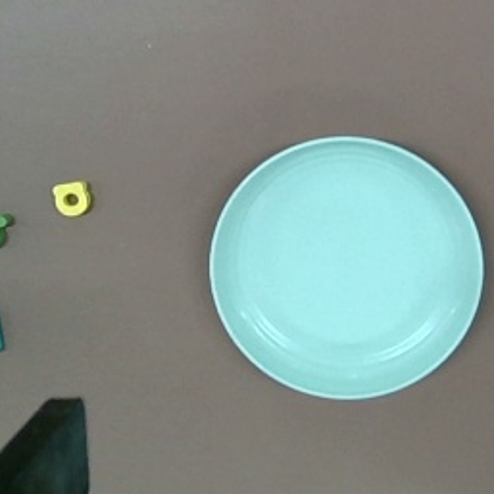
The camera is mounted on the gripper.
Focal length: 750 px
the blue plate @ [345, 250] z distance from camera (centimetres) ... 55.8
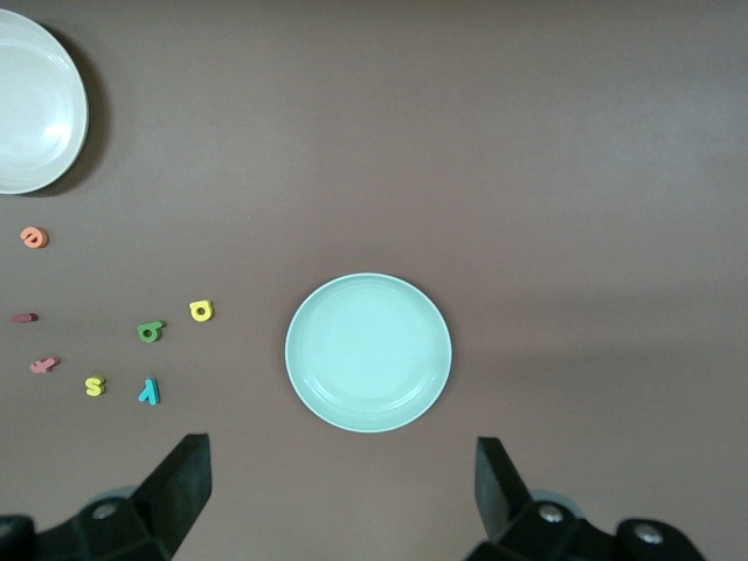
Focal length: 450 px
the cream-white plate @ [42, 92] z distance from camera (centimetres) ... 51.7
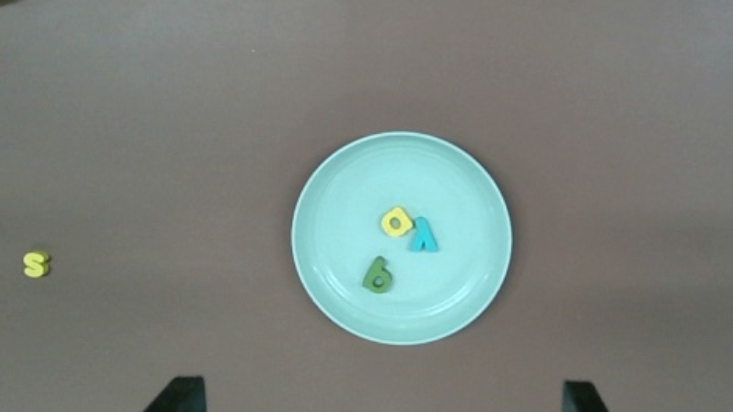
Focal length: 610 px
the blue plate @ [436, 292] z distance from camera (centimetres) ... 57.1
